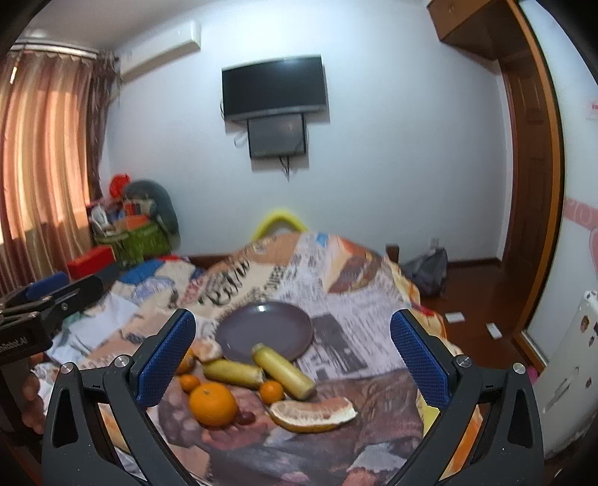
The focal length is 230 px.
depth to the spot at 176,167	5 ft.
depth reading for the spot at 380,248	6 ft.
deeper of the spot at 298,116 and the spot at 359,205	The spot at 359,205.
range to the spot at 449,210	5 ft.
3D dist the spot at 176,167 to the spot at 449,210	7 ft.
